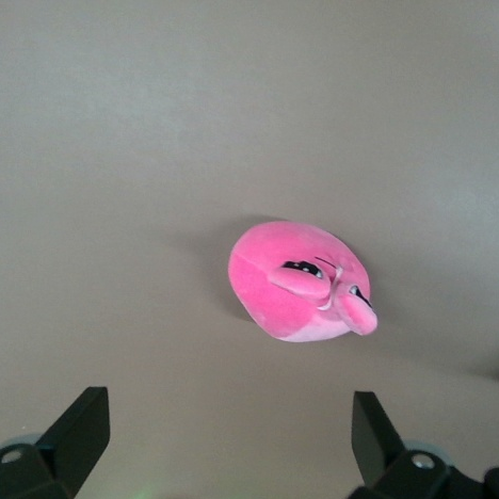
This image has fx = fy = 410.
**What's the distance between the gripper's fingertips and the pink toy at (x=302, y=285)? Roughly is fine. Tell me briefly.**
10 inches away.

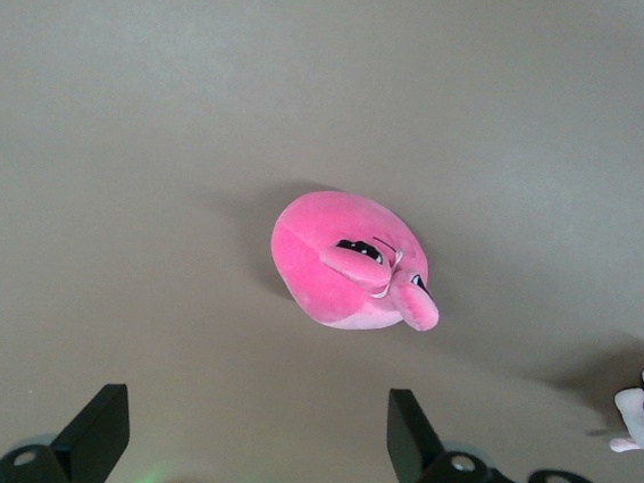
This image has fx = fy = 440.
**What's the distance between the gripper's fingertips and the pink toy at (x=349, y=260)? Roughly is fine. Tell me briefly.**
10 inches away.

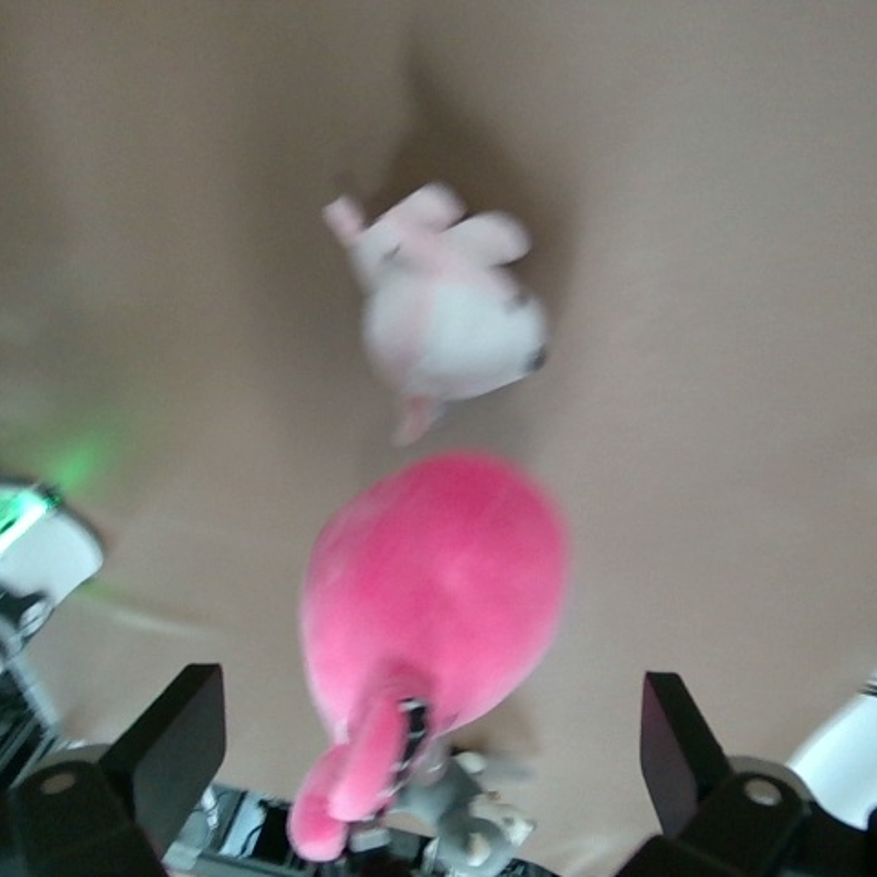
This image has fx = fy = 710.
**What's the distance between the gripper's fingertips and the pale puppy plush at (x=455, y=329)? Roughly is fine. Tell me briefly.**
13 inches away.

